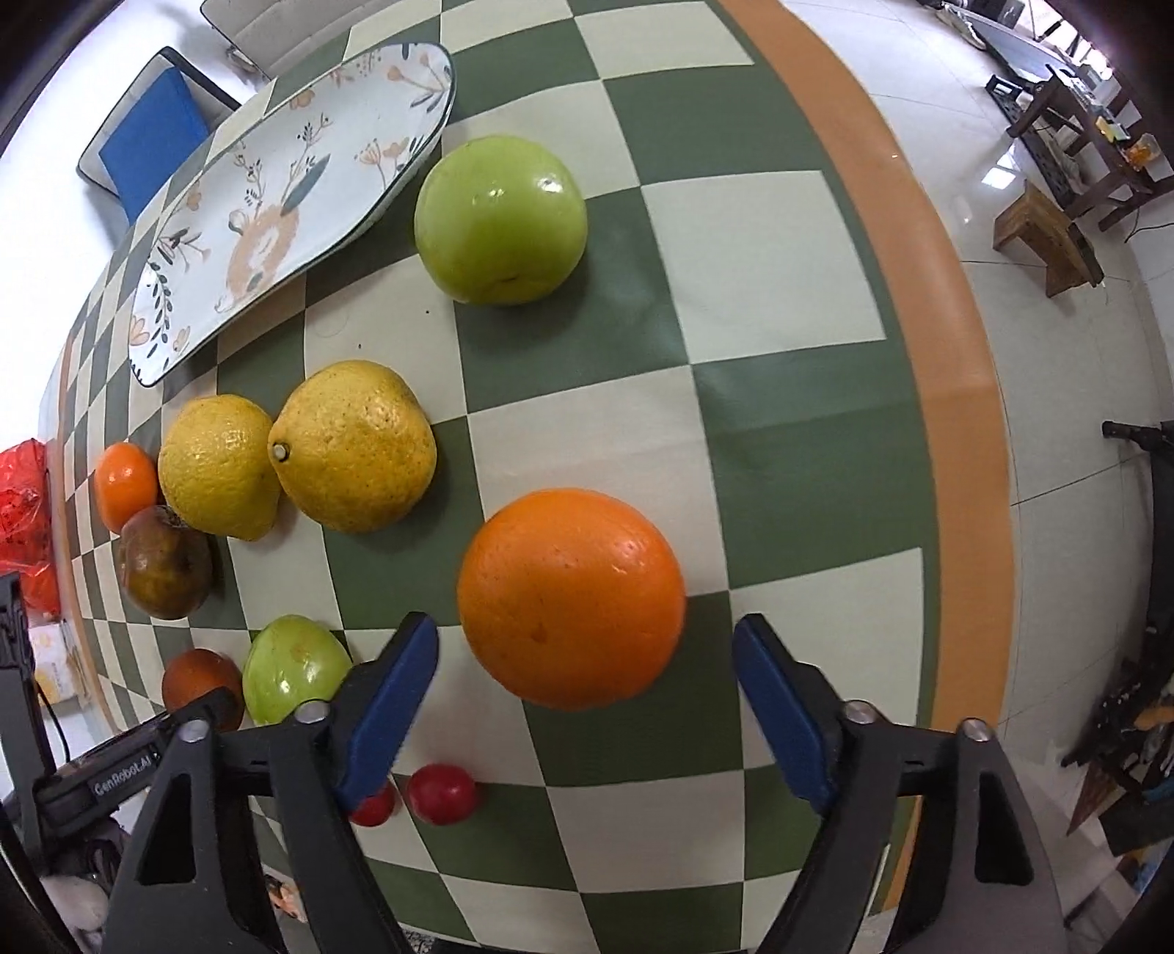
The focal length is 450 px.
[request] If the orange fruit at pixel (569,588)'s image x-coordinate (increasing rightward) were mistakenly reported using the brownish fruit at pixel (210,664)'s, would the value be too large or too small?
[reply] too small
[request] If a depth image from this camera shows near things brighter, would the brownish fruit at pixel (210,664) appear brighter than the orange fruit at pixel (569,588)?
[reply] no
[request] If the brownish fruit at pixel (210,664) were shoved to the right across the picture, would it head toward the edge or the middle?
[reply] the middle
[request] If a lamp at the camera lit two equally pale objects, which would get more light, the brownish fruit at pixel (210,664) or the orange fruit at pixel (569,588)?
[reply] the orange fruit
[request] After a quarter turn to the right, which edge would the oval floral plate at pixel (307,180) be closer to, the bottom or top?
[reply] top
